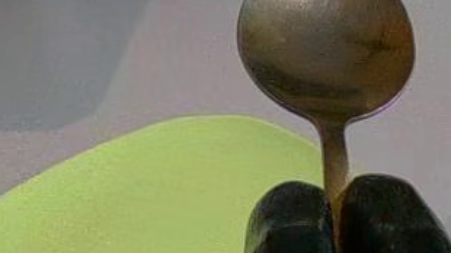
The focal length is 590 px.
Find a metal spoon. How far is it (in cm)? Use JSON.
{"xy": [323, 25], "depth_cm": 12.6}
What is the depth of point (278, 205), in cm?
9.0
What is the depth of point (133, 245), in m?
0.27
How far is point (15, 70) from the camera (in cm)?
43.7
